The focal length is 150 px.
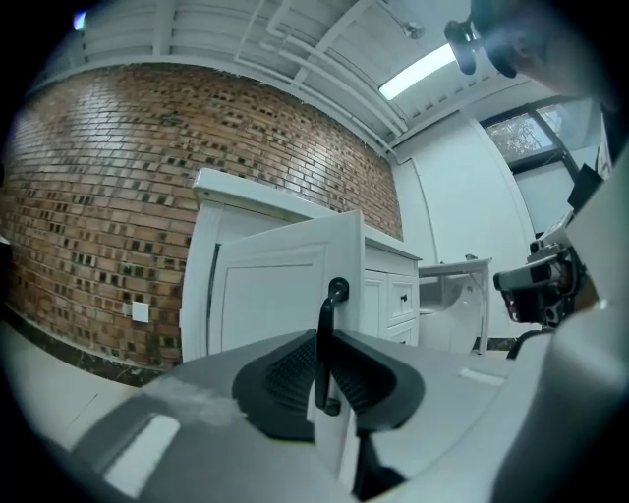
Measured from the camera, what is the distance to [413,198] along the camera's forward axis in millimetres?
1612

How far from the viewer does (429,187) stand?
1438 mm

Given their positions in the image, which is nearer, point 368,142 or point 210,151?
point 210,151

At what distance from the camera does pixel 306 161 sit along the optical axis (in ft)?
3.391

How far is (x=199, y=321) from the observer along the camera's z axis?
22.7 cm

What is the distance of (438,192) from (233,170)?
200.0 centimetres

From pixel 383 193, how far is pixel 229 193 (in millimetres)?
1747

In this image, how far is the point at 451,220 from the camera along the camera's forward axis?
1225 millimetres

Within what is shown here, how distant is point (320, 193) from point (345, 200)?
0.247m

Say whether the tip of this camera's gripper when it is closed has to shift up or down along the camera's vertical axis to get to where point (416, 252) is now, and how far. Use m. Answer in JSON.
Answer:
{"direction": "up", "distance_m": 0.056}

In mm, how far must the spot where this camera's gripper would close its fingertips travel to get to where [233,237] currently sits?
269

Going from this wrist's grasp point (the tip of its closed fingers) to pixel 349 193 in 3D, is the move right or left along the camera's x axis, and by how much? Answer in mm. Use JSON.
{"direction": "right", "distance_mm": 278}

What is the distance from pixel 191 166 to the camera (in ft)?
1.974

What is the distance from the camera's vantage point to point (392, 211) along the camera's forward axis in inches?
63.80

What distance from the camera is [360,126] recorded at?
1.462 m

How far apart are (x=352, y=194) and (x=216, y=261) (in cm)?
124.3

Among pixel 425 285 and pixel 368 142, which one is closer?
pixel 425 285

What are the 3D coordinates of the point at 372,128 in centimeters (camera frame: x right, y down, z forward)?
(83.3, -186.3, 173.6)

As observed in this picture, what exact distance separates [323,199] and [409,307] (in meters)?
0.881

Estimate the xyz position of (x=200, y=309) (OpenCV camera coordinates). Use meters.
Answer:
(-0.225, 0.109, 0.233)

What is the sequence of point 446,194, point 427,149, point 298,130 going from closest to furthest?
1. point 298,130
2. point 446,194
3. point 427,149

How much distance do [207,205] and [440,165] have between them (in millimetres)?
2241

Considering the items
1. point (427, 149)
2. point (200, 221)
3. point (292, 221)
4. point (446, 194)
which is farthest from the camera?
point (427, 149)

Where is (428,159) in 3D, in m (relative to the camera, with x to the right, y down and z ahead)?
(1.433, -1.202, 1.439)

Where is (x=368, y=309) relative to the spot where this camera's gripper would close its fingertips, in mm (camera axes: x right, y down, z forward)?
(167, 140, 363)

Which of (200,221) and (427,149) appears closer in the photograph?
(200,221)

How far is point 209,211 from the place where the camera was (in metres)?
0.264
